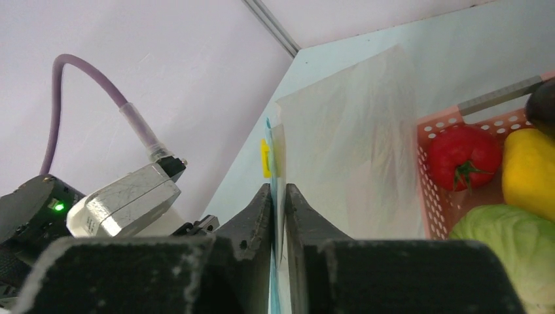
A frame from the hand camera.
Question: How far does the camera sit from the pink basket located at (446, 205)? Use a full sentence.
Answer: The pink basket located at (446, 205) lies at roughly 37.0 cm from the camera.

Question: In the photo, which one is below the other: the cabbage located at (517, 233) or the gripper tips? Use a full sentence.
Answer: In the photo, the cabbage located at (517, 233) is below the gripper tips.

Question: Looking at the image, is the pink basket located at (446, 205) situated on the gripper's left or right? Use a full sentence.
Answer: Aligning the TCP with the pink basket located at (446, 205) requires a shift to the right.

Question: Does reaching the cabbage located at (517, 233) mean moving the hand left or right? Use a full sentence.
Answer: In the photo, the cabbage located at (517, 233) is found to the right of the gripper.

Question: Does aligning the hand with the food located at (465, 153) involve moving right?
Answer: Yep.

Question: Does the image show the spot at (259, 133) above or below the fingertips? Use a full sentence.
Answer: In the image, the spot at (259, 133) is above the fingertips.

